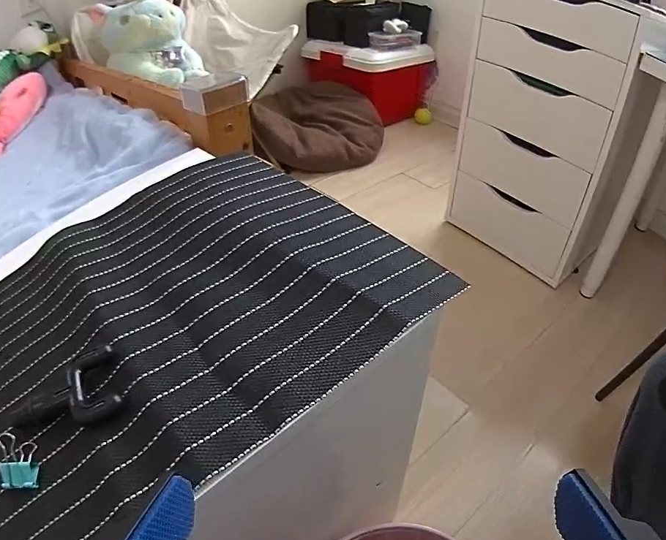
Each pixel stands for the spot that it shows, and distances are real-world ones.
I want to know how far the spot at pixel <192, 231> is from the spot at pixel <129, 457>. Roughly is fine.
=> 198 mm.
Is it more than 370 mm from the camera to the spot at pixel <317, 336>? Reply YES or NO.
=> NO.
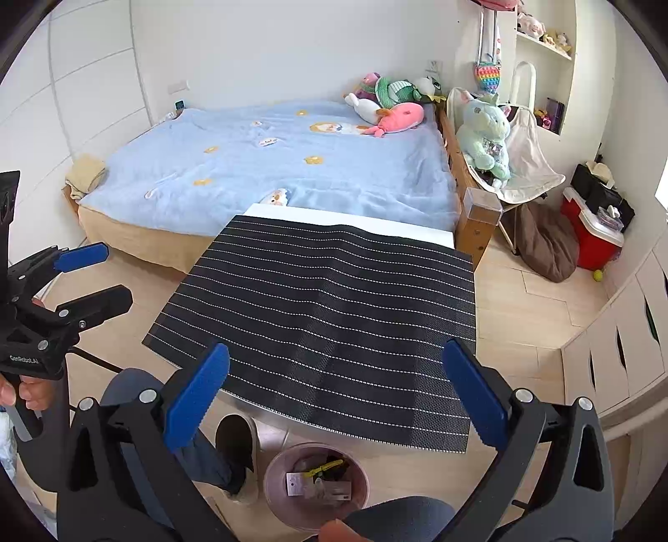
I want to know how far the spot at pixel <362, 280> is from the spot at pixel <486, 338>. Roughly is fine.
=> 695 mm.
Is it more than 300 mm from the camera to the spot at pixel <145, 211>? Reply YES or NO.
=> YES.
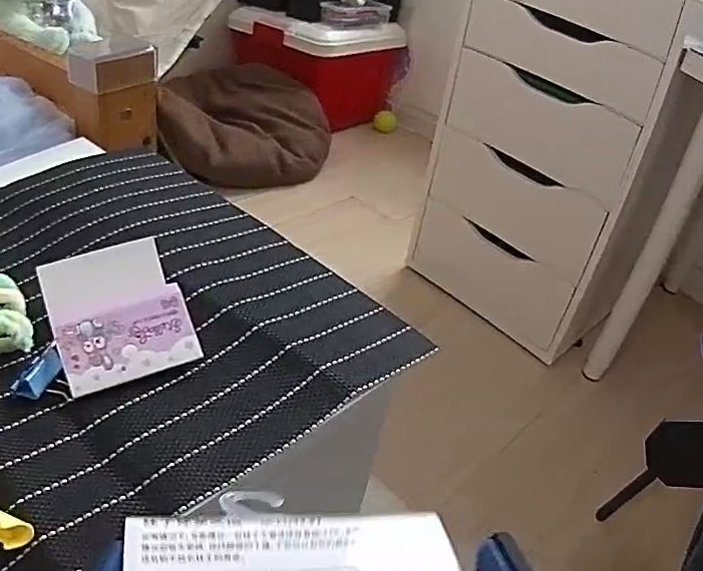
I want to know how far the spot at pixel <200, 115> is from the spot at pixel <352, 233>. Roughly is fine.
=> 470 mm.
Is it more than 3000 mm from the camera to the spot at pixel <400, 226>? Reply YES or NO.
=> NO.
